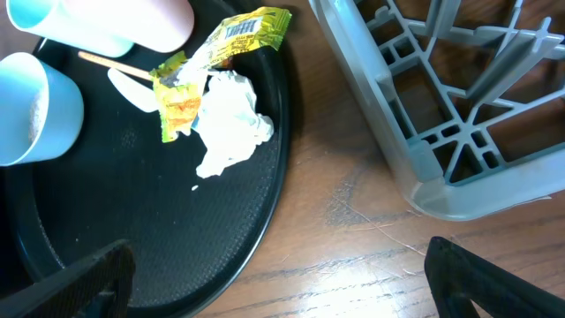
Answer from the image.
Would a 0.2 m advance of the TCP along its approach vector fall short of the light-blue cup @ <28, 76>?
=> Yep.
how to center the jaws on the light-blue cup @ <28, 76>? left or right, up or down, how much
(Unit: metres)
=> 0.271 left, then 0.024 up
